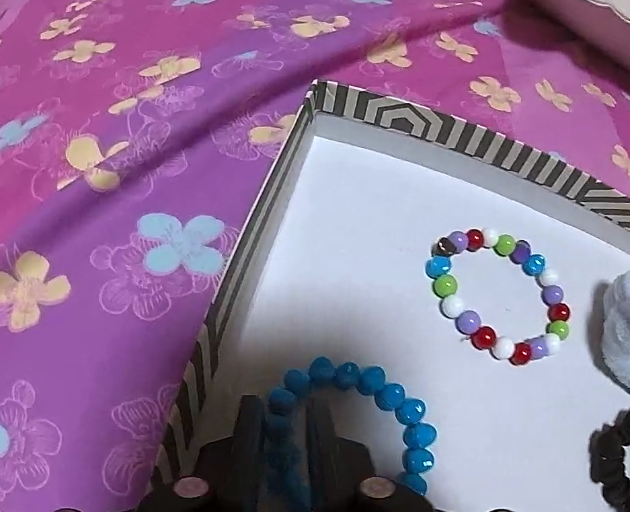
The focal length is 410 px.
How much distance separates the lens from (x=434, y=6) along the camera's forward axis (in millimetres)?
336

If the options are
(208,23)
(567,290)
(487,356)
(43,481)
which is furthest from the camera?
(208,23)

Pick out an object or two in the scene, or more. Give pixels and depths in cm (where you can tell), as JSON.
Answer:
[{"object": "black scrunchie", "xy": [616, 468], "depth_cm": 12.8}, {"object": "blue bead bracelet", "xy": [388, 401]}, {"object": "multicoloured bead bracelet", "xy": [495, 293]}]

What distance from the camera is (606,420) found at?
148 millimetres

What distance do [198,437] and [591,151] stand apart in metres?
0.317

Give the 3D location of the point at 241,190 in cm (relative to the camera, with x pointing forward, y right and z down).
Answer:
(18.9, -3.4, -3.1)

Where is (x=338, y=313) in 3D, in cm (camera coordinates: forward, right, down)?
(16.0, 0.9, 2.2)

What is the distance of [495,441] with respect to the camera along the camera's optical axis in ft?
0.460

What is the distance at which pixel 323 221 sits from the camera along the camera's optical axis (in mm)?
182

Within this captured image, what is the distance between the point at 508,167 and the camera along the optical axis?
190mm

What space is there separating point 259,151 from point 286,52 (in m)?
0.068

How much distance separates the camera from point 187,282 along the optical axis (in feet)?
0.530

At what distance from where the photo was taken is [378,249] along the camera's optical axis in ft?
0.582

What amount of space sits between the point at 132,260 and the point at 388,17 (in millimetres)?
243

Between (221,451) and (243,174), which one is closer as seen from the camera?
(221,451)

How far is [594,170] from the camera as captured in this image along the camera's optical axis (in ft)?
0.803

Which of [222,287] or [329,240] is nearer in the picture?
[222,287]

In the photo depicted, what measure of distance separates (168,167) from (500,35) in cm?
33.6
